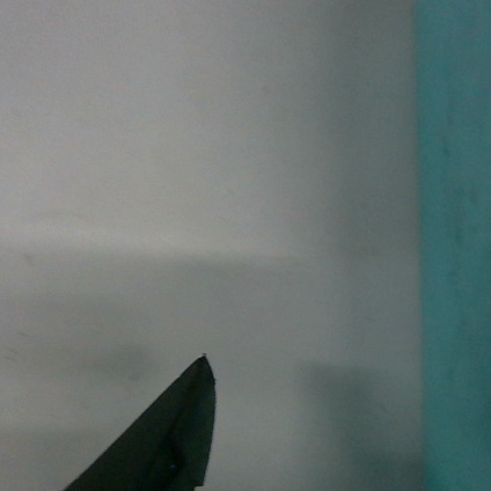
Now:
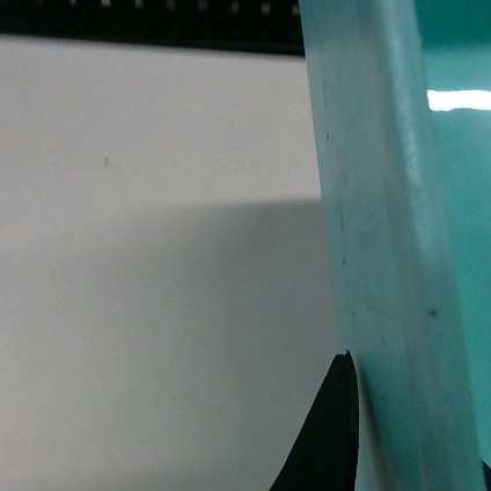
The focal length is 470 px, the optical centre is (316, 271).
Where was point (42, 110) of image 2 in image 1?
out of view
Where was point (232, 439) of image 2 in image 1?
[331, 167]
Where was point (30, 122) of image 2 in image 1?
out of view
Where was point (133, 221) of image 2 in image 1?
out of view
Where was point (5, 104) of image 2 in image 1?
out of view
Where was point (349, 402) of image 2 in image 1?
on the gripper
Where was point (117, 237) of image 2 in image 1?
out of view
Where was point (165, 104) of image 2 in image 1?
out of view
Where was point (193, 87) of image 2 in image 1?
out of view
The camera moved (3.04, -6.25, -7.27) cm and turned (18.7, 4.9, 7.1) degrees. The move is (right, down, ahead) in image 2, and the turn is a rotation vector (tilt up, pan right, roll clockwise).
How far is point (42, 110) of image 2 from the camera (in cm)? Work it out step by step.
Match in image 1: out of view, so can't triangulate
Depth ~ 27.1 cm
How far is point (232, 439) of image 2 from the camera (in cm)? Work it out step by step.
Match in image 1: (331, 167)
Lens distortion: small
Corrected for the turn = (331, 167) rotated by (-18.7, -4.9, -7.1) degrees = (287, 323)
Parallax in y = 323 - 439 = -116 px
Pixels from centre = 323 - 271 = 52 px
Depth = (focal length * move down - pixels from centre * move ahead) / parallax = (470 * (-6.25) - 52 * (-7.27)) / (-116) = (-2937.5 - (-378.04)) / (-116) = -2559.46 / (-116) = 22.1 cm
